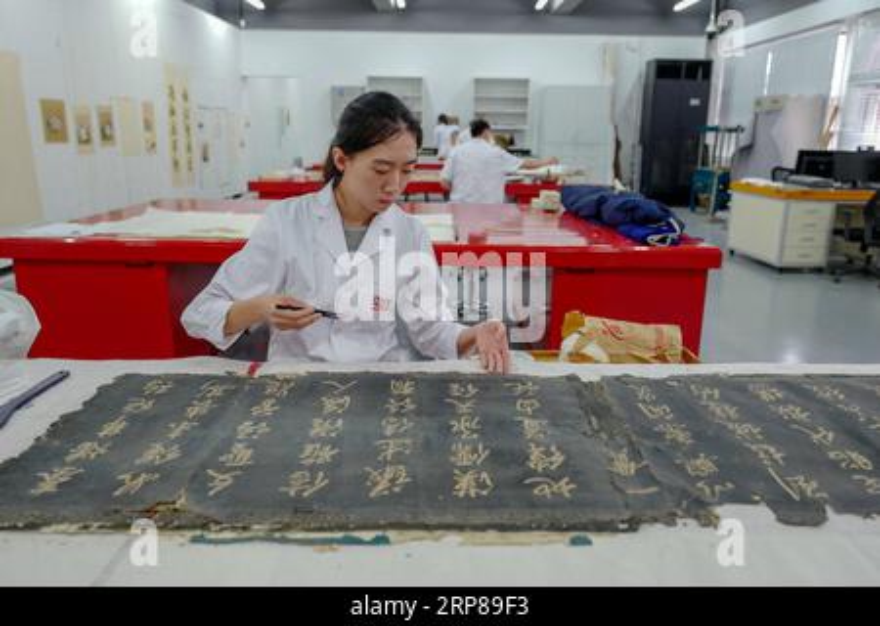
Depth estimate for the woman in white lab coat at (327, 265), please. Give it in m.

2.057

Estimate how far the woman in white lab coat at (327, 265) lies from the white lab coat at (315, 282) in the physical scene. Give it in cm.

4.5

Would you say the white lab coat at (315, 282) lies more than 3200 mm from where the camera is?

No

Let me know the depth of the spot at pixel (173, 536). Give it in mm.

1541

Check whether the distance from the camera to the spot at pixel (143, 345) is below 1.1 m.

No

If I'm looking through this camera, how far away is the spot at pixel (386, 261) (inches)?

82.0

